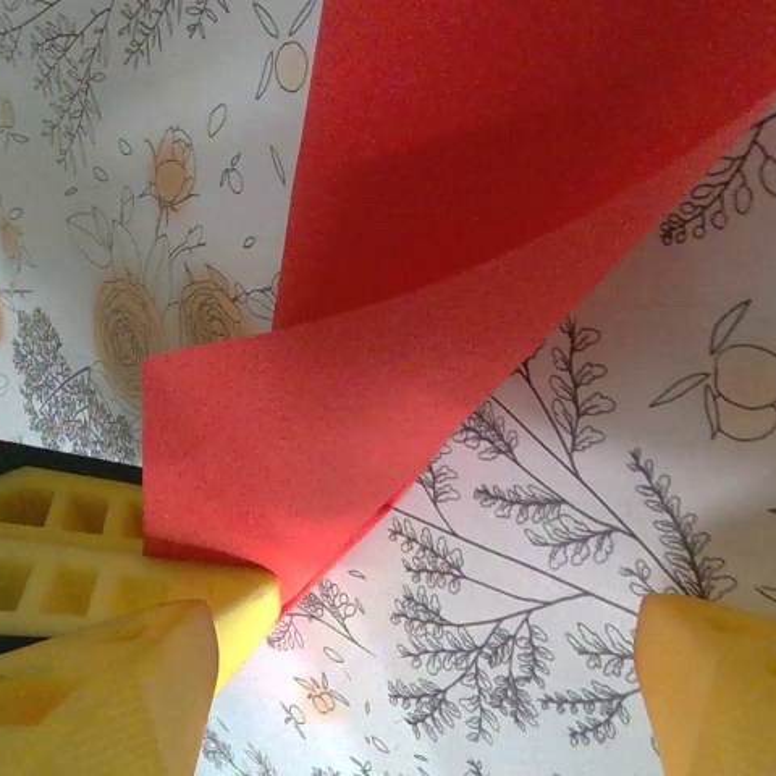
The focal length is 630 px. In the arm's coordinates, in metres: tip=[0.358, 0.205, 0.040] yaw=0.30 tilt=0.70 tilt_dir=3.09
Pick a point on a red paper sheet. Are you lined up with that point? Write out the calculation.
Red paper sheet: at (498, 146)
Spot straight below the gripper: (518, 558)
Offset right in the picture: about 0.000 m
Offset up in the picture: about 0.069 m
Picture right, in the arm's axes = (cos(yaw), sin(yaw)) = (cos(0.30), sin(0.30)) = (0.955, 0.296)
Picture up, in the arm's axes = (-sin(yaw), cos(yaw)) = (-0.296, 0.955)
Move = offset right * picture right + offset up * picture up = 0.000 * (0.955, 0.296) + 0.069 * (-0.296, 0.955) = (-0.020, 0.066) m
Target = tip + move = (0.358, 0.205) + (-0.020, 0.066) = (0.338, 0.271) m
Distance to move = sqrt((-0.020)^2 + 0.066^2) = 0.069 m
Lined up (within 0.02 m)? 0.069 >= 0.02, so no
